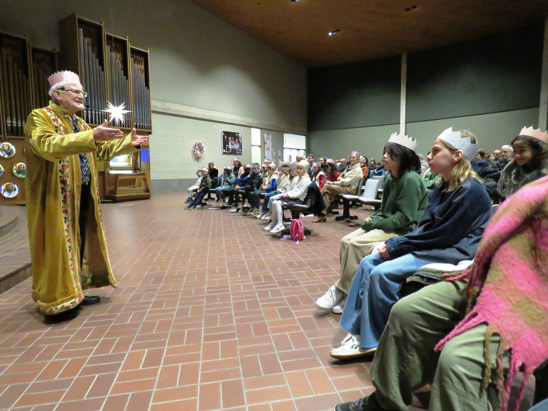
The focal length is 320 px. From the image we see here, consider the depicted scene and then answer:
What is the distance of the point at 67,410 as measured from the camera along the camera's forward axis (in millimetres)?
1650

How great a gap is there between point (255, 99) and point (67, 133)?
53.4 ft

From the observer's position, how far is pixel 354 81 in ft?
64.5

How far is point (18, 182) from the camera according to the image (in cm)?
849

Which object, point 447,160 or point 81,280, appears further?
point 81,280

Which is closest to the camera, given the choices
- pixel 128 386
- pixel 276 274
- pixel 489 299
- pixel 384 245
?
pixel 489 299

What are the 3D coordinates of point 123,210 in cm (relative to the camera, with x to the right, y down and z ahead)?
(-407, 14, 872)

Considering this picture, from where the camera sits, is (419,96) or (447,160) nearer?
(447,160)

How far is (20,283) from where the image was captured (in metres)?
3.46

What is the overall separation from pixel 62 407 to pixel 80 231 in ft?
5.41

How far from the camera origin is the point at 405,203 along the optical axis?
2.50 metres

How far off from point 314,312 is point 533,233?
1927mm

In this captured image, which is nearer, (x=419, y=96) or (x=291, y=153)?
(x=419, y=96)

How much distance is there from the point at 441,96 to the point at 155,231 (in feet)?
54.1

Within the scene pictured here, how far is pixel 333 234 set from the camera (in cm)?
577

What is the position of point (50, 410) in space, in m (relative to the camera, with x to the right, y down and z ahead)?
(-1.15, 1.05, 1.65)

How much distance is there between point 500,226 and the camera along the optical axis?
44.3 inches

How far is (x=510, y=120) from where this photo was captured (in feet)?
48.7

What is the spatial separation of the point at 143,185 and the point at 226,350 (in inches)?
413

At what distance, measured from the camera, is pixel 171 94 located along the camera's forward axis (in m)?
13.9

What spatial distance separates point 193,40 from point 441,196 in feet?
49.6

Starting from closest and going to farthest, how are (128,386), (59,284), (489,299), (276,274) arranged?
(489,299) → (128,386) → (59,284) → (276,274)

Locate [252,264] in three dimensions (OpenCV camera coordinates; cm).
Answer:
(-27, 74, 403)
